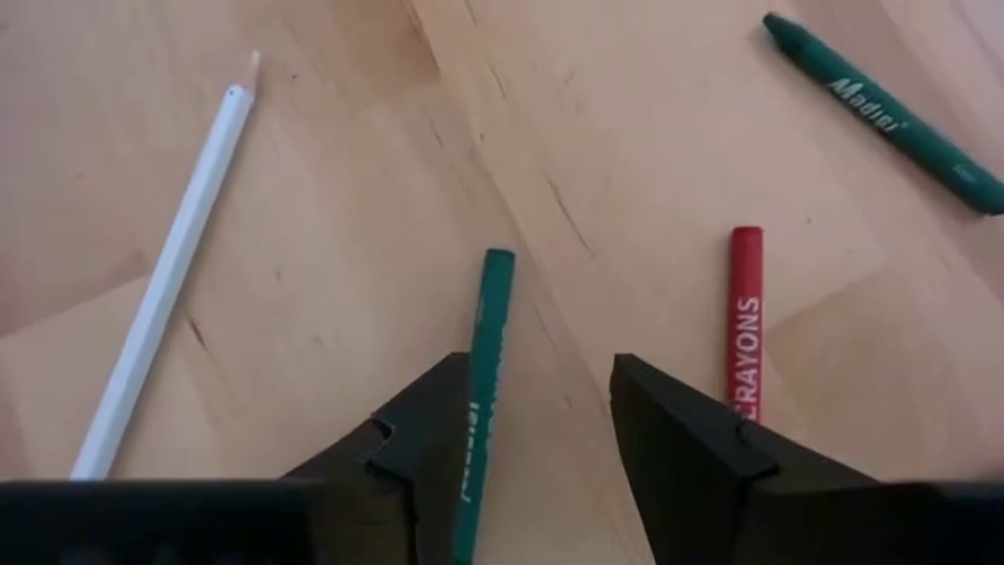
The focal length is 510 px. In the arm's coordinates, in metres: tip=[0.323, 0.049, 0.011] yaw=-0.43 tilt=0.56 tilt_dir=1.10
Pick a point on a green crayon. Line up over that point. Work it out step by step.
Green crayon: at (488, 377)
Spot straight below the gripper: (535, 374)
Error right in the picture ≈ -0.012 m
Error up in the picture ≈ -0.001 m
Picture right, in the arm's axes = (cos(yaw), sin(yaw)) = (cos(-0.43), sin(-0.43)) = (0.909, -0.417)
Picture up, in the arm's axes = (-sin(yaw), cos(yaw)) = (0.417, 0.909)
Move = error right × picture right + error up × picture up = -0.012 × (0.909, -0.417) + (-0.001) × (0.417, 0.909) = (-0.011, 0.004) m
New position = tip + move = (0.323, 0.049) + (-0.011, 0.004) = (0.312, 0.053) m
Distance to move = √((-0.011)² + 0.004²) = 0.012 m
Lined up before moving (within 0.02 m)? 0.012 < 0.02, so yes
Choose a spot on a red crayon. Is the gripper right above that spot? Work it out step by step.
Red crayon: at (745, 320)
Spot straight below the gripper: (535, 374)
Error right in the picture ≈ 0.056 m
Error up in the picture ≈ 0.015 m
Picture right, in the arm's axes = (cos(yaw), sin(yaw)) = (cos(-0.43), sin(-0.43)) = (0.909, -0.417)
Picture up, in the arm's axes = (-sin(yaw), cos(yaw)) = (0.417, 0.909)
Move = error right × picture right + error up × picture up = 0.056 × (0.909, -0.417) + 0.015 × (0.417, 0.909) = (0.057, -0.010) m
New position = tip + move = (0.323, 0.049) + (0.057, -0.010) = (0.380, 0.039) m
Distance to move = √(0.057² + (-0.010)²) = 0.058 m
Lined up (within 0.02 m)? 0.058 ≥ 0.02, so no
